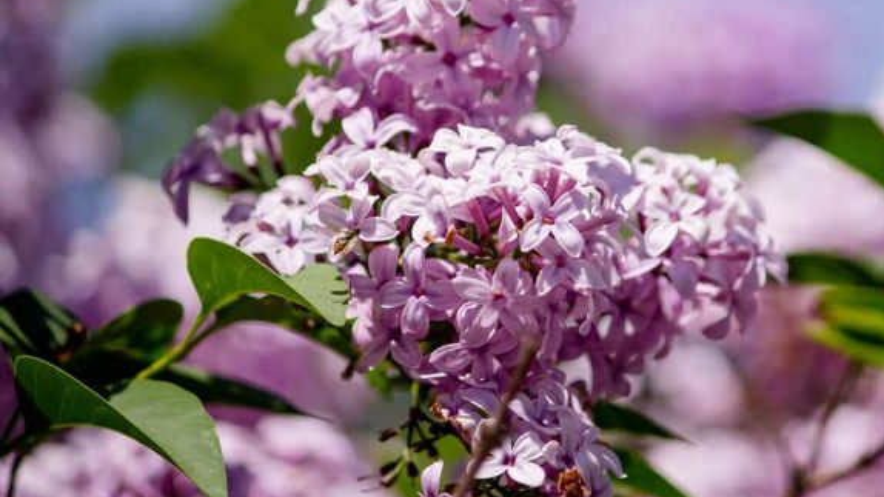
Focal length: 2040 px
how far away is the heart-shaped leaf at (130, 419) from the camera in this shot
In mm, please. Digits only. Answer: 439
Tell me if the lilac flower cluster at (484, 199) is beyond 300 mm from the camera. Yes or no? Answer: Yes.
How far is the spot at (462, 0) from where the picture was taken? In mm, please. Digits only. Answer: 468
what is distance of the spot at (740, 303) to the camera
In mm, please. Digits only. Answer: 492
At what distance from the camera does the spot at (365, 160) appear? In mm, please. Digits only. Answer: 458
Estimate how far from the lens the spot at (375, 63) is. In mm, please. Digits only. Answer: 476
